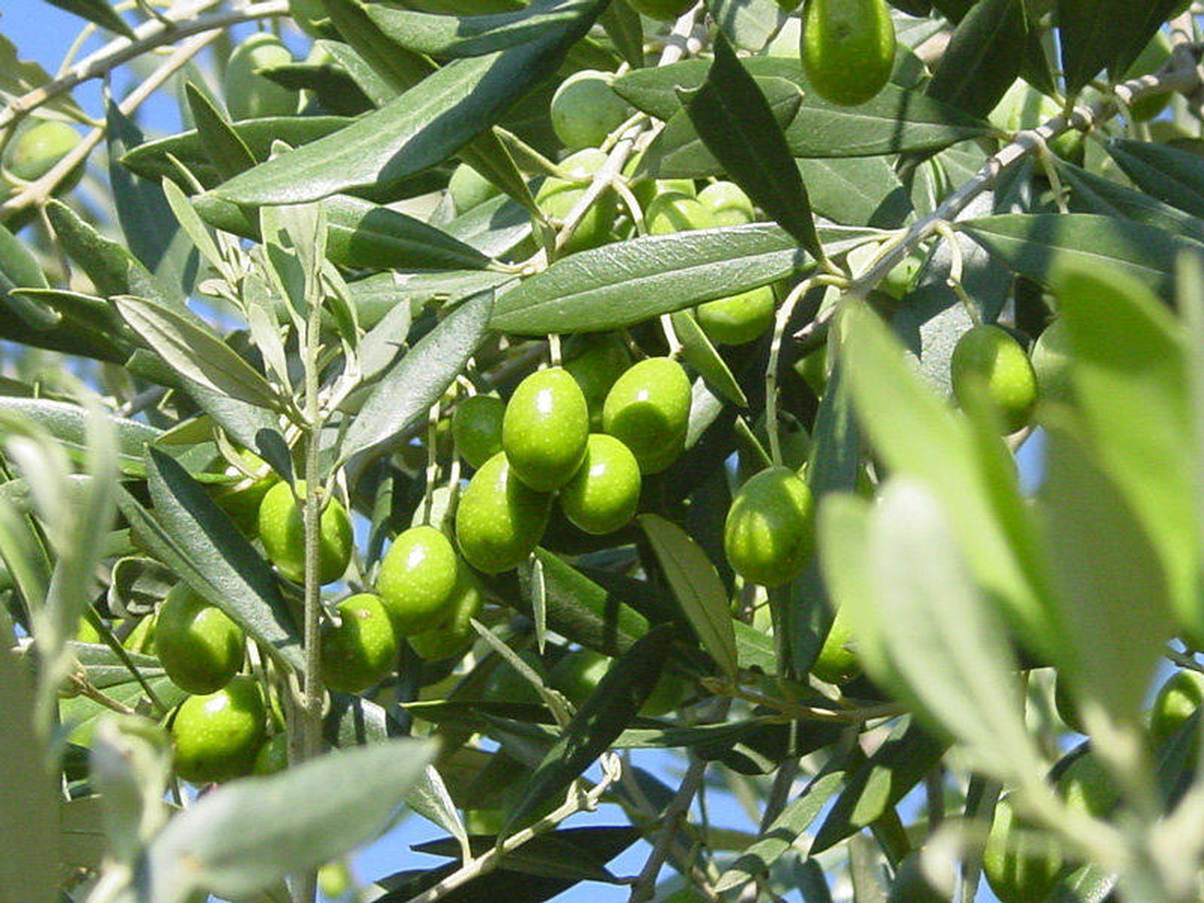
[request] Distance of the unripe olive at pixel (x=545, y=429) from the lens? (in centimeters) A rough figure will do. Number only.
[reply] 39
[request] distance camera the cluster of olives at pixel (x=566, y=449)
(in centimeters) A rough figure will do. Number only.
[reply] 39
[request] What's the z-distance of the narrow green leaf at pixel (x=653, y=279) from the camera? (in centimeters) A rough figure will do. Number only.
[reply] 40
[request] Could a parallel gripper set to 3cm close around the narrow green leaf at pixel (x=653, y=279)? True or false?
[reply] True.
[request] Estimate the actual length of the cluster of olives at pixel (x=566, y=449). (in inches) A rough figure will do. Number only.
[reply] 2
